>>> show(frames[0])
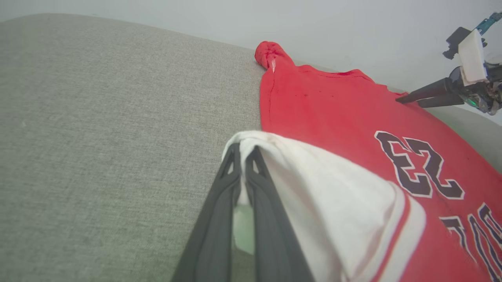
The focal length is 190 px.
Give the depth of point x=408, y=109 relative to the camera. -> 31.3 centimeters
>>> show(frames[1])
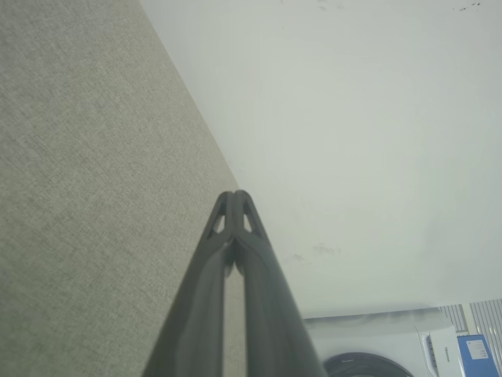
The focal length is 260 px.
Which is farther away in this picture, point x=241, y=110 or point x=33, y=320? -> Point x=241, y=110
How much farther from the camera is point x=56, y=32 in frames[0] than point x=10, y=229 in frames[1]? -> 11.4 centimeters
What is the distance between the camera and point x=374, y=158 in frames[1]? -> 67.9 centimeters
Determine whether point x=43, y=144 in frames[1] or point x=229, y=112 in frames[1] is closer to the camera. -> Point x=43, y=144 in frames[1]
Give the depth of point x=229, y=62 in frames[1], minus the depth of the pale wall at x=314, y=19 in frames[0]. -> 7.4 centimeters
